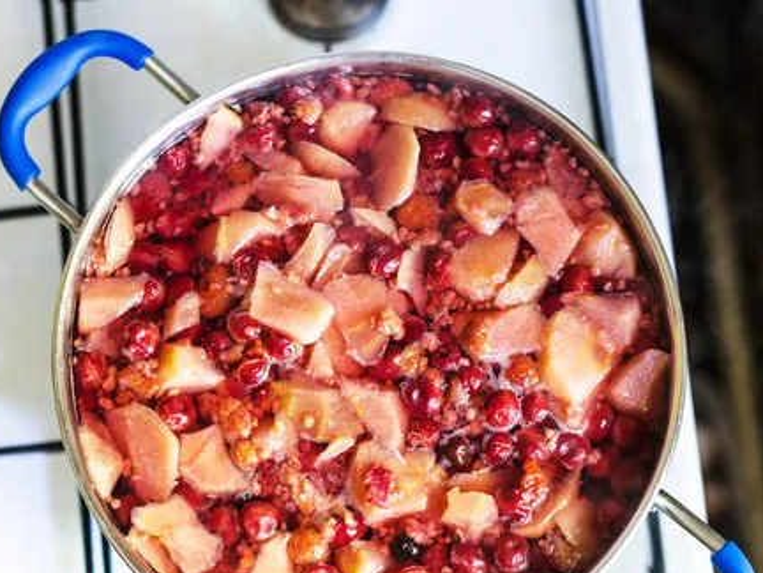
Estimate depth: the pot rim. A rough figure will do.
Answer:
~677mm.
